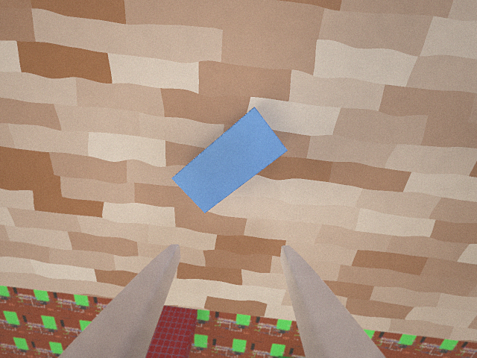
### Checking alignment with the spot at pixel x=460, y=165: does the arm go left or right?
Right

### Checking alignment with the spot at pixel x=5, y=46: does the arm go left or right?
Left

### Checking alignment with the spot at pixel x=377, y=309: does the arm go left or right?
Right

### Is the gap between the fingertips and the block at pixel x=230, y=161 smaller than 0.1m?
Yes

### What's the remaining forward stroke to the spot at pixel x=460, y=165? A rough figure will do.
0.06m

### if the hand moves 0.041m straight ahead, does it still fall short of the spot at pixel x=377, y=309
Yes

